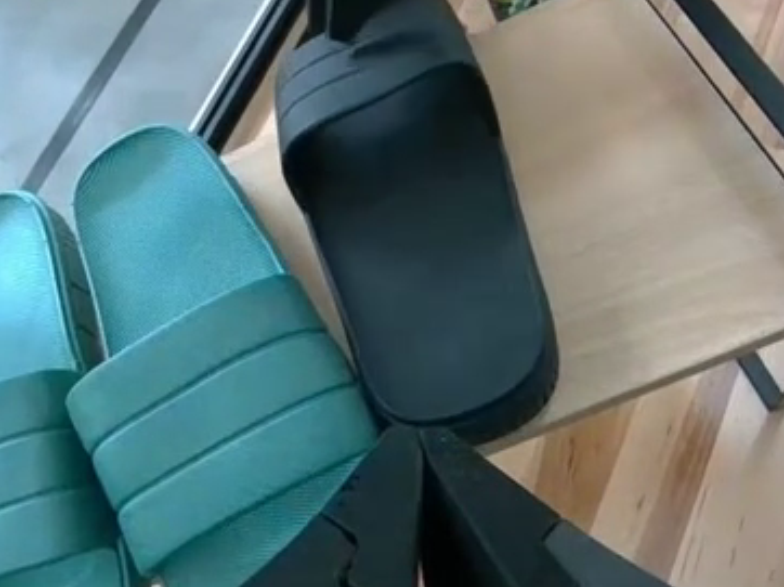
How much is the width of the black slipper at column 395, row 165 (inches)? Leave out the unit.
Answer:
3.1
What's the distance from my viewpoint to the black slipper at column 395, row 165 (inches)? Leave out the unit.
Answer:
10.8
